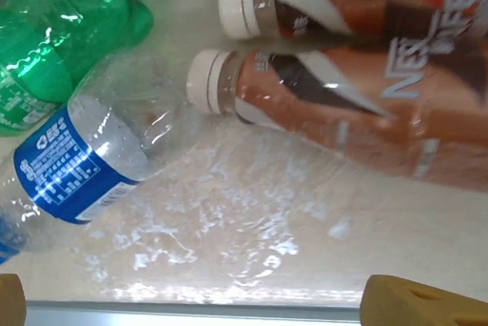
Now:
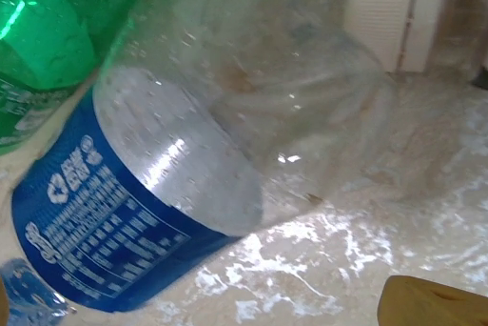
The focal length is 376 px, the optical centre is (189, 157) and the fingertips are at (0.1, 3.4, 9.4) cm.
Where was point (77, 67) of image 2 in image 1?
[61, 92]
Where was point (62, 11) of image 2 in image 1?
[59, 65]
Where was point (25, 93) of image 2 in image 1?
[34, 100]
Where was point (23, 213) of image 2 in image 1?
[20, 156]
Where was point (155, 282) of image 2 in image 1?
[82, 199]
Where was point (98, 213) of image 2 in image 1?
[59, 152]
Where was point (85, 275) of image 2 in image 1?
[46, 187]
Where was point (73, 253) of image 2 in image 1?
[43, 174]
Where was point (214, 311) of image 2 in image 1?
[121, 261]
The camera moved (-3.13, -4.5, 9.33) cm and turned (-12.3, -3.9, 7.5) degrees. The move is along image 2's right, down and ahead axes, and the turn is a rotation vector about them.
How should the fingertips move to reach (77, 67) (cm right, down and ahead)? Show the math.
Match in image 1: (61, 92)
Lens distortion: small
Without the rotation = (61, 92) rotated by (12.3, 3.9, -7.5) degrees = (70, 24)
Parallax in y = 24 - 67 = -43 px
Pixels from centre = 24 - 157 = -133 px
Depth = (focal length * move down - pixels from centre * move ahead) / parallax = (376 * (-4.5) - (-133) * 9.33) / (-43) = (-1692 - (-1240.89)) / (-43) = -451.11 / (-43) = 10.5 cm
Right of the camera = (x - centre x) * depth / focal length = (77 - 189) * 10.5 / 376 = -3.1 cm
Down from the camera = (y - centre y) * depth / focal length = (67 - 157) * 10.5 / 376 = -2.5 cm
Offset = (right, down, depth) - fingertips = (-3.1, -2.5, 10.5) - (0.1, 3.4, 9.4) = (-3.2, -5.9, 1.1) cm
Is that point where the fingertips would close? no
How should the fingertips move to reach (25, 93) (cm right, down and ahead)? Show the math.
Match in image 1: (34, 100)
Lens distortion: small
Without the rotation = (34, 100) rotated by (12.3, 3.9, -7.5) degrees = (45, 36)
Parallax in y = 36 - 93 = -57 px
Pixels from centre = 36 - 157 = -121 px
Depth = (focal length * move down - pixels from centre * move ahead) / parallax = (376 * (-4.5) - (-121) * 9.33) / (-57) = (-1692 - (-1128.93)) / (-57) = -563.07 / (-57) = 9.9 cm
Right of the camera = (x - centre x) * depth / focal length = (25 - 189) * 9.9 / 376 = -4.3 cm
Down from the camera = (y - centre y) * depth / focal length = (93 - 157) * 9.9 / 376 = -1.7 cm
Offset = (right, down, depth) - fingertips = (-4.3, -1.7, 9.9) - (0.1, 3.4, 9.4) = (-4.4, -5.1, 0.5) cm
Is that point where the fingertips would close? no
